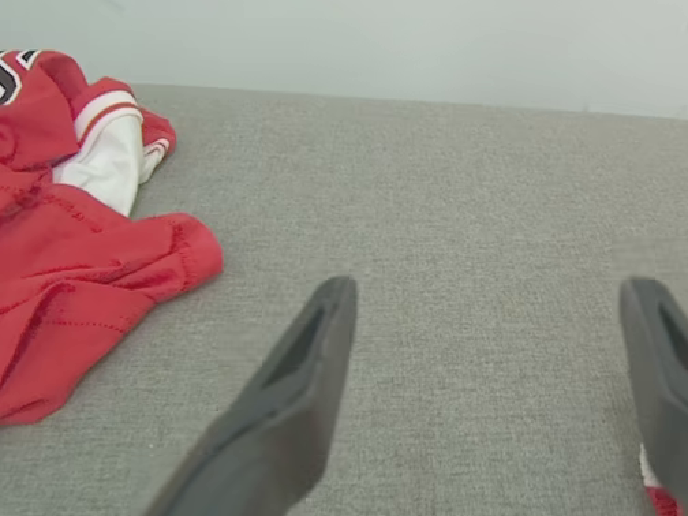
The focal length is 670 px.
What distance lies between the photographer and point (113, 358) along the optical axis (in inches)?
11.04

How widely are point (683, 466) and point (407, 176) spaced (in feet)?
1.019

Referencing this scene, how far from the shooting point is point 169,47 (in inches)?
25.05

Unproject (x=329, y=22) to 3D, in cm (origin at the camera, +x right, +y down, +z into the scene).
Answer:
(-1.2, -21.2, 61.2)

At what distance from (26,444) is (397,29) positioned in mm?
474

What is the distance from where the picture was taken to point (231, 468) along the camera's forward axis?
7.9 centimetres

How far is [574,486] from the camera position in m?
0.231

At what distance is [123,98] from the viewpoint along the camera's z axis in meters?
0.361

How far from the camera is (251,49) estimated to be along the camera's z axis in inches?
24.87

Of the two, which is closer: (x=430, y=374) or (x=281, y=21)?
(x=430, y=374)

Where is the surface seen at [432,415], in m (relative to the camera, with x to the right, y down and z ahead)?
(0.033, 0.059, 0.254)

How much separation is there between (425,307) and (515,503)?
9.4 centimetres

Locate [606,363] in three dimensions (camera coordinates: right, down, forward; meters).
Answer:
(0.108, 0.045, 0.267)

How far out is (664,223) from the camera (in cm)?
34.1

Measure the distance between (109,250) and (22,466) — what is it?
0.093 m

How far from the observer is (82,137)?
0.361m

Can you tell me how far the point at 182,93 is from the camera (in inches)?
19.06

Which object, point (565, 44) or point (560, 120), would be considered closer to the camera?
point (560, 120)

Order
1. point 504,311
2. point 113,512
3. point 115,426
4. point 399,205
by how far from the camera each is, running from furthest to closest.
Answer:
point 399,205
point 504,311
point 115,426
point 113,512

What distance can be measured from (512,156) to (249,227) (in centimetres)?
16.7

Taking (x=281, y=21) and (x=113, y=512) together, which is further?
(x=281, y=21)

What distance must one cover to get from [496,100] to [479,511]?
19.49 inches

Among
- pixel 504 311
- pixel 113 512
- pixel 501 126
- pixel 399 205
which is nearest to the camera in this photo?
pixel 113 512
